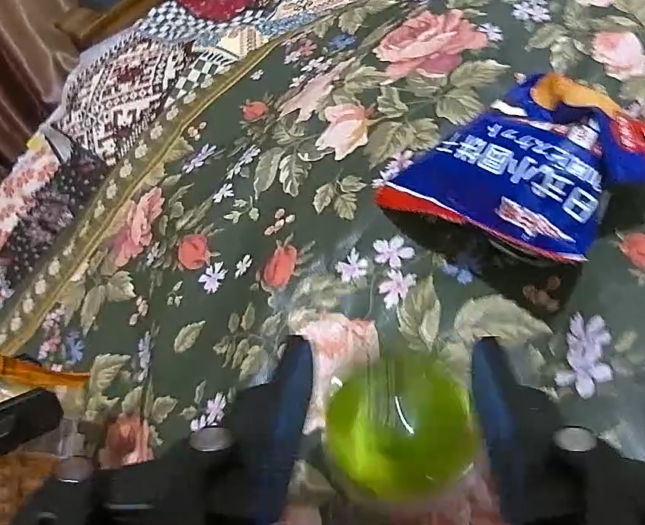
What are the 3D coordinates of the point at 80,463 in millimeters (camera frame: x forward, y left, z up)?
(74, 46, -37)

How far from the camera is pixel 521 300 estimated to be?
164 millimetres

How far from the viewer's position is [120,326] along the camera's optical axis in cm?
25.9

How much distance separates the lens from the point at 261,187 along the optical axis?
24.1 cm

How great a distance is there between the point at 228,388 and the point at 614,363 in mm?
146

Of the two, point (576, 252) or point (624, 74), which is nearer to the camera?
point (576, 252)

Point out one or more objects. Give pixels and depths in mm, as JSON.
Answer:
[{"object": "green translucent ball", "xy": [397, 425], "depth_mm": 126}, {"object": "blue snack bag", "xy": [524, 181], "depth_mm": 147}]

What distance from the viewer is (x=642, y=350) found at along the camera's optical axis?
13.1 centimetres

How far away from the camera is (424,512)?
136 millimetres

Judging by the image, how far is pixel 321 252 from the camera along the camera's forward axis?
196mm

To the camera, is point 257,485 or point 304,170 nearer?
point 257,485

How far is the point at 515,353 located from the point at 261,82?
0.859ft

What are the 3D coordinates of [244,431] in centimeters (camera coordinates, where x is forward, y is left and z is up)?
(8.7, 1.6, -3.3)

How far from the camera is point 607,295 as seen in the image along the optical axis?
14.8 cm

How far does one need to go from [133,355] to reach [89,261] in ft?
0.346

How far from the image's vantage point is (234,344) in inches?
7.66

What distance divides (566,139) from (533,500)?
12.1 cm
